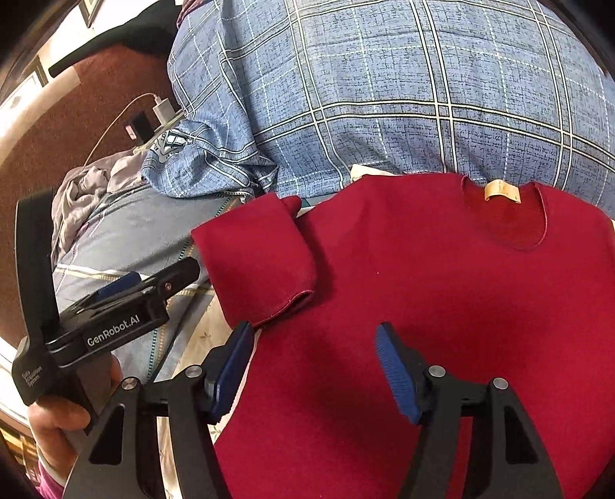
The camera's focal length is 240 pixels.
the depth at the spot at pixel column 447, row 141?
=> 199 mm
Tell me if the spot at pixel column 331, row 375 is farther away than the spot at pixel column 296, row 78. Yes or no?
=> no
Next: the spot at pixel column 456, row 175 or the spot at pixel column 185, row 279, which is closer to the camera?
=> the spot at pixel column 185, row 279
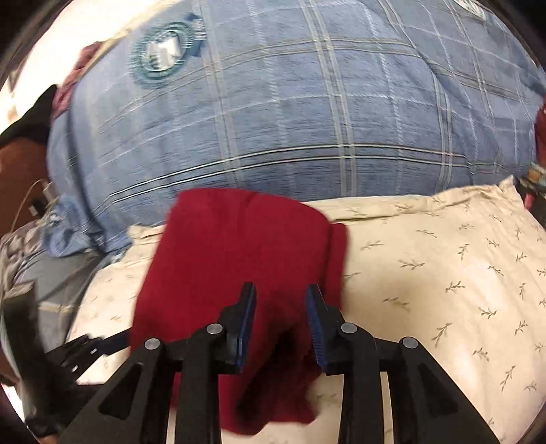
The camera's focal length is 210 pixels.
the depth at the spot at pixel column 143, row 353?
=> 57 mm
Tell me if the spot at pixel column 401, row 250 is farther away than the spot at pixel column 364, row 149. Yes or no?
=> no
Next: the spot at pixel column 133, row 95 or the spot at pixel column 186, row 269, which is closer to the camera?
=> the spot at pixel column 186, row 269
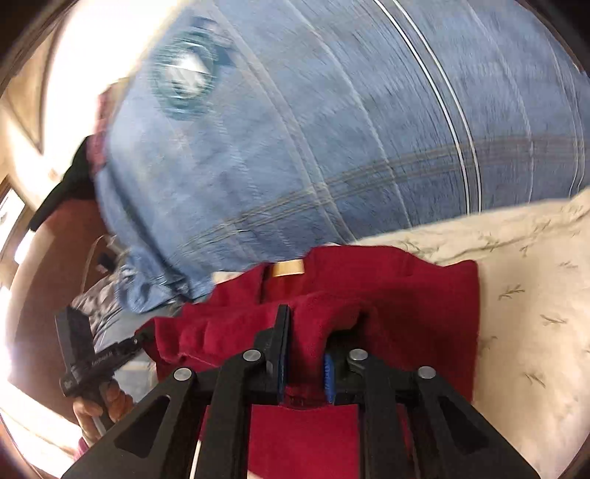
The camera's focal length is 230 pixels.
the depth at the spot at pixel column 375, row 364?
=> 72 mm
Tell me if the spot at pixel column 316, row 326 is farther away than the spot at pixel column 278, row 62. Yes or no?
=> no
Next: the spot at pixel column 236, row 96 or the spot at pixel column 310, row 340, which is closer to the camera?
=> the spot at pixel column 310, row 340
